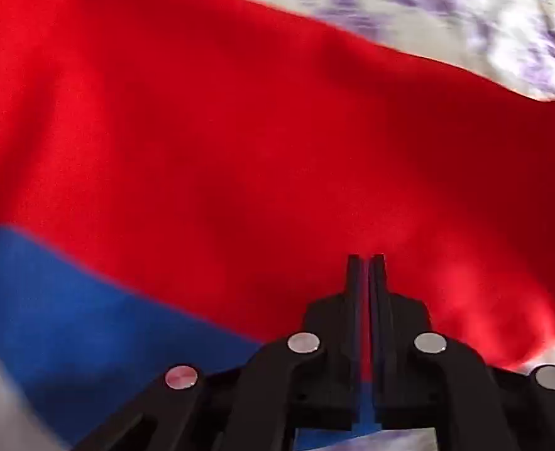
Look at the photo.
range to the spot at pixel x=308, y=420 (meters) = 0.070
the spot at pixel x=191, y=188 vs the spot at pixel x=418, y=107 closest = spot at pixel x=191, y=188
the spot at pixel x=276, y=125 depth (from camera) (meters) = 0.143
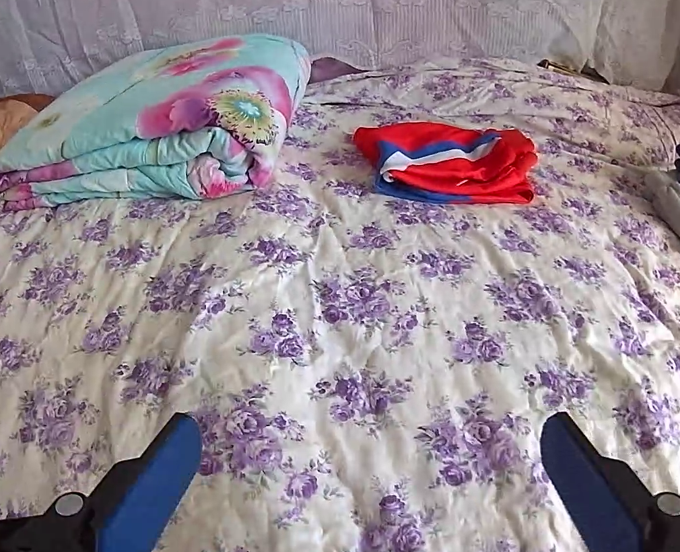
range to the spot at pixel x=475, y=474 (meters) = 0.235
the spot at pixel x=334, y=530 vs the spot at pixel x=111, y=144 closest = spot at pixel x=334, y=530
the spot at pixel x=132, y=158 depth (from camera) (meters) = 0.441
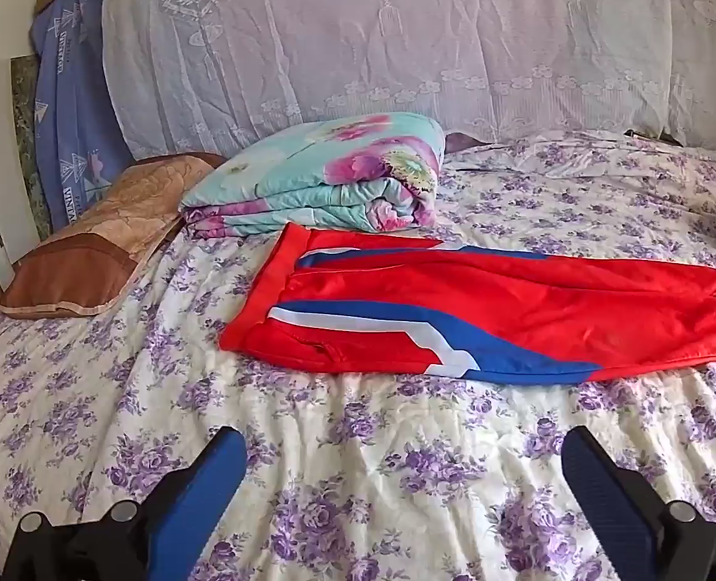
range to the spot at pixel x=536, y=46 (meters) = 0.686
the spot at pixel x=618, y=254 vs the spot at pixel x=353, y=576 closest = spot at pixel x=353, y=576
the spot at pixel x=433, y=496 depth (from camera) (meters) = 0.210
